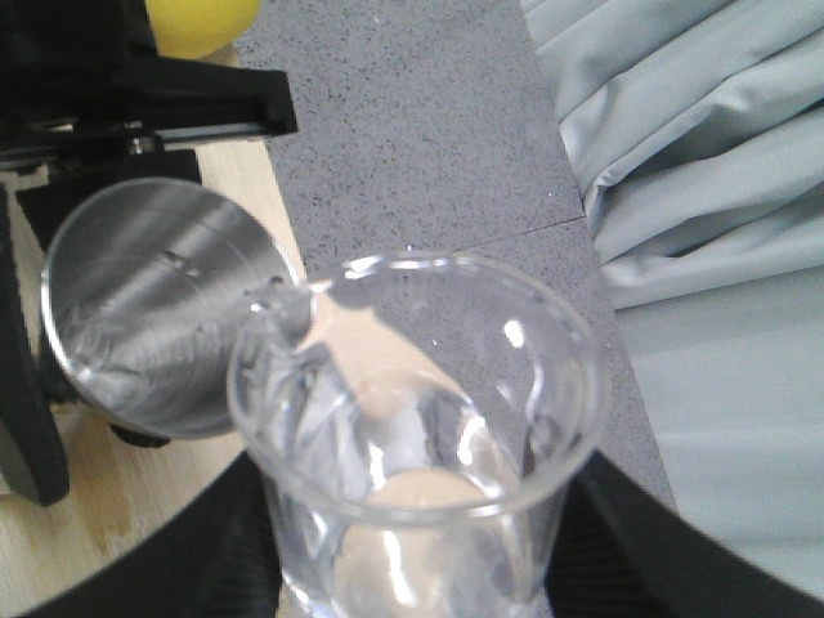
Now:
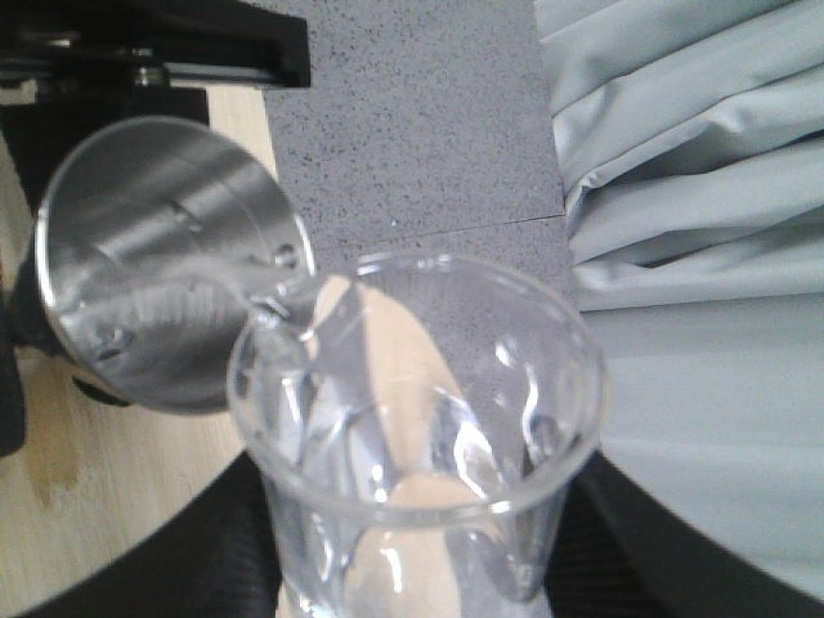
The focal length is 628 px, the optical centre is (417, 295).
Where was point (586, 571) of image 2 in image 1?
on the gripper
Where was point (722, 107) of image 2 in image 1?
[724, 88]
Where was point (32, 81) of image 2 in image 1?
[44, 165]
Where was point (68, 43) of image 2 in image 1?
[71, 127]
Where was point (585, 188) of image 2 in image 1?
[601, 187]
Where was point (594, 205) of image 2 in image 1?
[613, 202]
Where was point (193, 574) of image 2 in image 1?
on the gripper
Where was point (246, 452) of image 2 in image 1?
on the gripper
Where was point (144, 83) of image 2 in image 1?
[139, 152]
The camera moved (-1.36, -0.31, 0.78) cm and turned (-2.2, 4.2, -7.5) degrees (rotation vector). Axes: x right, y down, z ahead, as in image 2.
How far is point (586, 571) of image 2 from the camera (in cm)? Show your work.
Match in image 1: it moves with the camera, so can't triangulate
Estimated depth ≈ 8.6 cm
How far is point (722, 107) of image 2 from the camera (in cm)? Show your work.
Match in image 1: (724, 88)
Lens distortion: small
With the camera's turn undone = (724, 88) rotated by (2.2, -4.2, 7.5) degrees = (697, 107)
Parallax in x = 697 − 722 = -25 px
Pixels from centre = 697 − 417 = 280 px
Depth = (focal length × move right − pixels from centre × move ahead) ÷ parallax = (628 × (-1.36) − 280 × 0.78) ÷ (-25) = (-854.08 − 218.4) ÷ (-25) = -1072.48 ÷ (-25) = 42.9 cm
